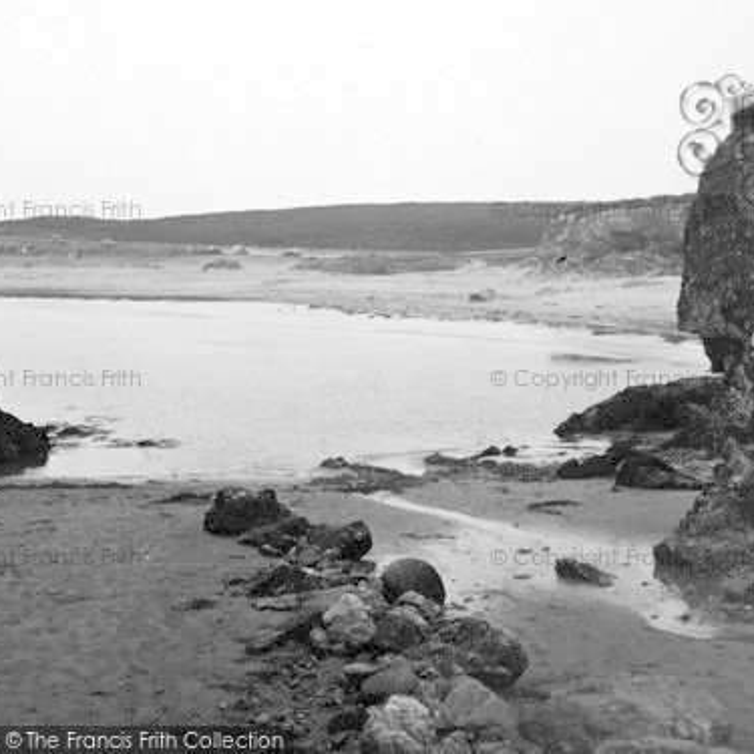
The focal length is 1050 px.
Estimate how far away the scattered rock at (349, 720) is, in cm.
821.9
